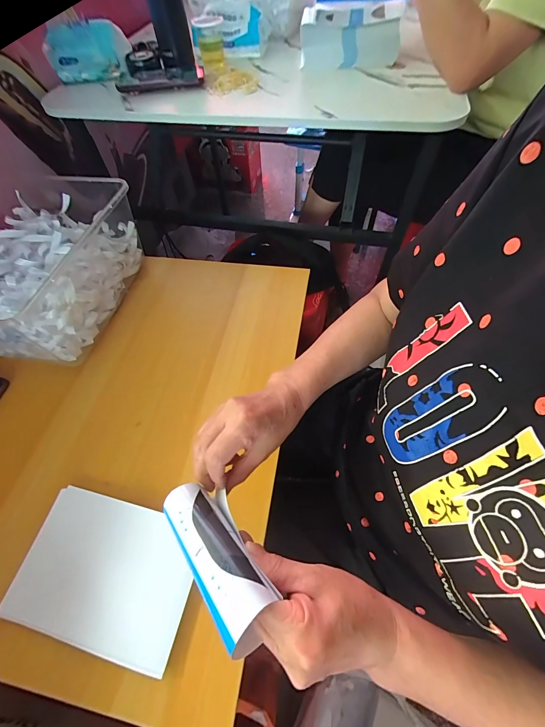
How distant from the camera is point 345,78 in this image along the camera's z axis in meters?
0.64

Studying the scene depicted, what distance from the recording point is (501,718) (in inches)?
7.90

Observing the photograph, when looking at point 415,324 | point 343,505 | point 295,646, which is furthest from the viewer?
point 343,505

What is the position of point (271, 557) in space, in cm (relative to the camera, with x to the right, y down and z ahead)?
(0.0, 15.3, 23.5)

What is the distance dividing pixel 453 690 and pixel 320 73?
91.5 cm

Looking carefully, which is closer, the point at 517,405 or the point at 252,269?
the point at 517,405

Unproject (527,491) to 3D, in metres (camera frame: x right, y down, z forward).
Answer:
(0.145, 0.073, 0.168)

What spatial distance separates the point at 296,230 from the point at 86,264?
0.47 metres

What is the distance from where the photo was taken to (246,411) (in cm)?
26.9

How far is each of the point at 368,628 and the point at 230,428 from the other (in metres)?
0.18

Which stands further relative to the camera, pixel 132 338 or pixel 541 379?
pixel 132 338

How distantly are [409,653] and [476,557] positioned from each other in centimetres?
9.6

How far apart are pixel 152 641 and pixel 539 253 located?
43.6 cm

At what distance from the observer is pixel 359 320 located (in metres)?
0.39

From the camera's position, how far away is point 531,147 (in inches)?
6.73

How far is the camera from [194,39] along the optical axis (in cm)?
57.4

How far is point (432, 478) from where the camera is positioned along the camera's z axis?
0.726 feet

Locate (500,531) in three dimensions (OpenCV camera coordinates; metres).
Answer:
(0.137, 0.101, 0.179)

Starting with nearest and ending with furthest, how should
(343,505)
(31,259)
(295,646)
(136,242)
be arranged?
(295,646), (343,505), (31,259), (136,242)

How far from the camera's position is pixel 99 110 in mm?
539

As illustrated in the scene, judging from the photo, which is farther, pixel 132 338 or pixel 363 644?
pixel 132 338

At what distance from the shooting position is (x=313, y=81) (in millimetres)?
609

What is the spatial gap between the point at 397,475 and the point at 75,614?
336mm
